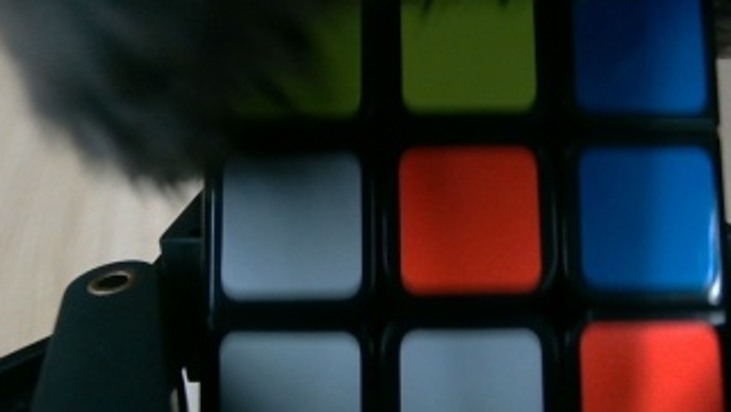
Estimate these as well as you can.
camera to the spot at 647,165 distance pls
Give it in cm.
6.3 centimeters.

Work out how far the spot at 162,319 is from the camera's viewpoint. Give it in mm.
69 millimeters.

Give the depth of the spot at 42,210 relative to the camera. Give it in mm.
205 millimeters.

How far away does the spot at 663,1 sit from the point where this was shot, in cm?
6.3 centimeters.

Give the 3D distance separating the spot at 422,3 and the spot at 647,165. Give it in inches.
1.5 inches.

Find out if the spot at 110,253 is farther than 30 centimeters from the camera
No.

